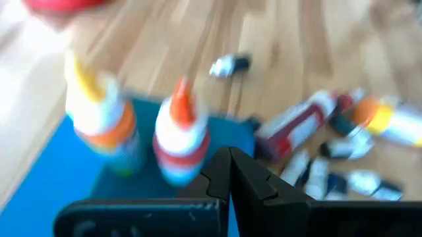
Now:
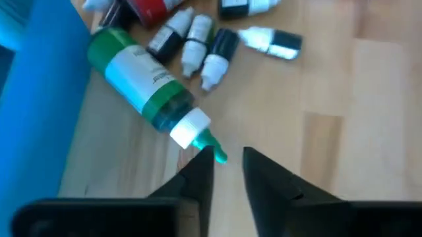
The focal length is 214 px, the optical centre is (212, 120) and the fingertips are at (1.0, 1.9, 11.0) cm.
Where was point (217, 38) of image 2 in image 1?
[331, 180]
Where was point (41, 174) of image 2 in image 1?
out of view
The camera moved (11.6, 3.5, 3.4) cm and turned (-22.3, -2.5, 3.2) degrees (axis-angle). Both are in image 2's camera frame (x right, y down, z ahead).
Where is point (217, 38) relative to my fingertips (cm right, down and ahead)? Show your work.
Match in image 1: (331, 180)
Lens distortion: small
Corrected for the turn = (331, 180) rotated by (22.3, 2.5, -3.2) degrees = (341, 89)
Parallax in x = 341 − 217 = 124 px
Pixels from centre = 341 − 212 = 129 px
Depth = (focal length × move right − pixels from centre × move ahead) / parallax = (214 × 11.6 − 129 × 3.4) / 124 = (2482.4 − 438.6) / 124 = 2043.8 / 124 = 16.5 cm
Right of the camera = (x − centre x) × depth / focal length = (217 − 212) × 16.5 / 214 = 0.4 cm
Down from the camera = (y − centre y) × depth / focal length = (38 − 120) × 16.5 / 214 = -6.3 cm
From the fingertips = (right, down, depth) − fingertips = (0.4, -6.3, 16.5) − (1.0, 1.9, 11.0) = (-0.6, -8.2, 5.5) cm
Between the fingers? no
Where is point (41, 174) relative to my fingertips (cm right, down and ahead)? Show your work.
Match in image 1: out of view, so can't triangulate
Depth by eye ≈ 13.6 cm
Right of the camera = (x − centre x) × depth / focal length = (41 − 212) × 13.6 / 214 = -10.9 cm
Down from the camera = (y − centre y) × depth / focal length = (174 − 120) × 13.6 / 214 = 3.4 cm
From the fingertips = (right, down, depth) − fingertips = (-10.9, 3.4, 13.6) − (1.0, 1.9, 11.0) = (-11.9, 1.5, 2.6) cm
Between the fingers? no
